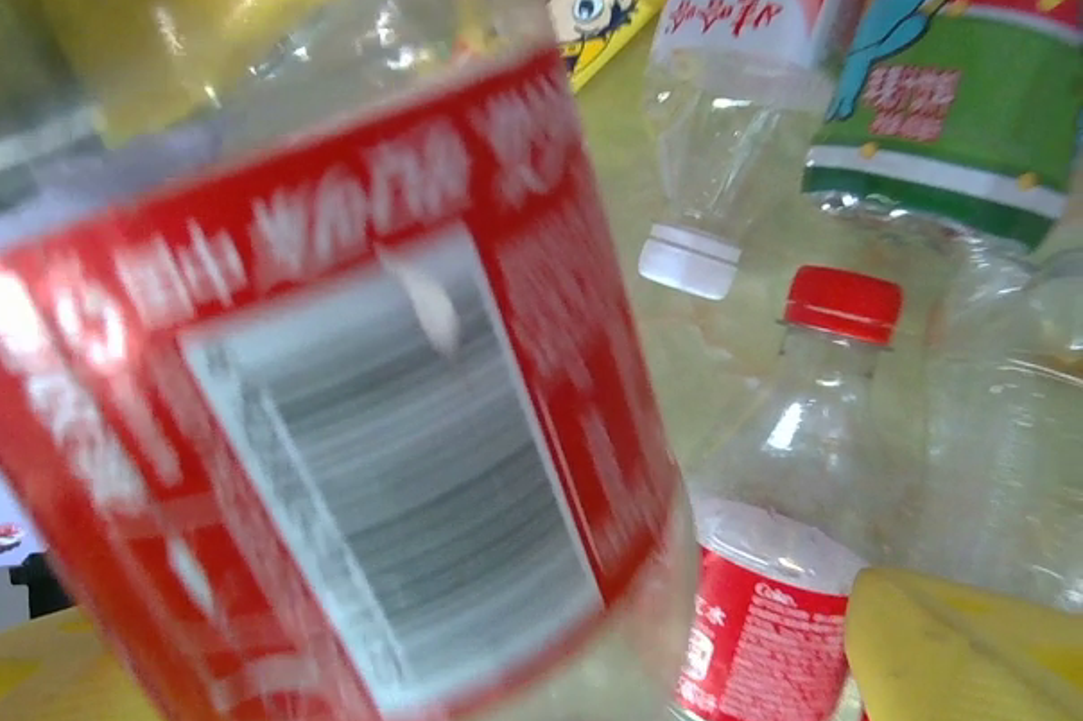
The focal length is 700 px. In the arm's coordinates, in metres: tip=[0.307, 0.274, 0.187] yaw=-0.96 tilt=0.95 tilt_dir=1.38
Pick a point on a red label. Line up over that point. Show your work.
Red label: pixel (766, 668)
Where the gripper would land: (919, 522)
Offset right in the image ~ -0.025 m
Offset up in the image ~ -0.035 m
Image right, in the arm's axes = (cos(yaw), sin(yaw)) = (cos(-0.96), sin(-0.96)) = (0.574, -0.819)
Image up, in the arm's axes = (-sin(yaw), cos(yaw)) = (0.819, 0.574)
Move = offset right * image right + offset up * image up = -0.025 * (0.574, -0.819) + (-0.035) * (0.819, 0.574) = (-0.043, 0.000) m
Target = tip + move = (0.307, 0.274) + (-0.043, 0.000) = (0.264, 0.274) m
Length of the move = sqrt((-0.043)**2 + 0.000**2) = 0.043 m
Lined up before moving (within 0.02 m)? 0.043 >= 0.02, so no
